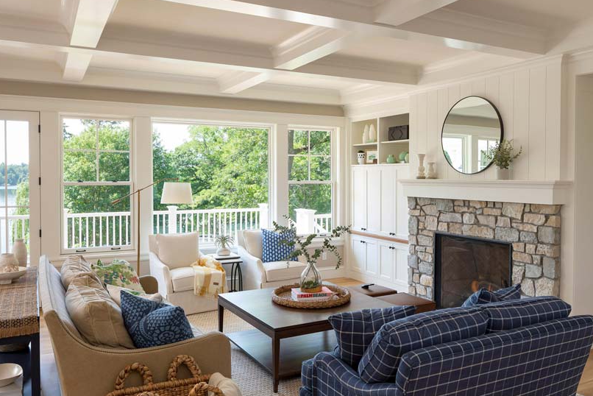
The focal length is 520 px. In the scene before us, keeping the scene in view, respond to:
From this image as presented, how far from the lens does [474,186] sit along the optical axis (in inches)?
192

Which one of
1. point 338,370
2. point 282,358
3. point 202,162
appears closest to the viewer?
point 338,370

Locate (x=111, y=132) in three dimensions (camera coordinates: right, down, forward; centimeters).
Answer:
(-219, -77, 619)

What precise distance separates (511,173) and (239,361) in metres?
2.86

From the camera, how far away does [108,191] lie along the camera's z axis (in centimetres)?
635

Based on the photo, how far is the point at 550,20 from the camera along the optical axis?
3.92m

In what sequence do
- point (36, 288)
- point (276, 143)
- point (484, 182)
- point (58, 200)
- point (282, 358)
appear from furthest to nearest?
point (276, 143)
point (58, 200)
point (484, 182)
point (282, 358)
point (36, 288)

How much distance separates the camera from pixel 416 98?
568 cm

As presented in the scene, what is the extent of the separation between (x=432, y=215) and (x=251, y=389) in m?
2.86

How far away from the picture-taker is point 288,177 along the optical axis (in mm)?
7059

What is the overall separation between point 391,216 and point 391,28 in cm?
335

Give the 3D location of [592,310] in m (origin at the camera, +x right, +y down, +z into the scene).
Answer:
(2.53, 0.96, 4.37)

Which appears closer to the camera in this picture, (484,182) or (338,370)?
(338,370)

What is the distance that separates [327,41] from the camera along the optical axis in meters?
3.92

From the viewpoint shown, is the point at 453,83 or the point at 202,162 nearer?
the point at 453,83

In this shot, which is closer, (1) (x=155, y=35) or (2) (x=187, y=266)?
(1) (x=155, y=35)

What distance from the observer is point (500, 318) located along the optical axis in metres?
2.51

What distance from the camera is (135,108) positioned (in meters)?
5.98

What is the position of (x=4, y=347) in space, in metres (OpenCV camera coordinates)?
(-1.96, 1.00, 3.49)

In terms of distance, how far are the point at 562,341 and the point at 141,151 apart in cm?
487

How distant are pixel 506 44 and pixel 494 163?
111cm

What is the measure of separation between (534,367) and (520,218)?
2312 mm

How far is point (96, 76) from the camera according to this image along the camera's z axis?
5.58 meters
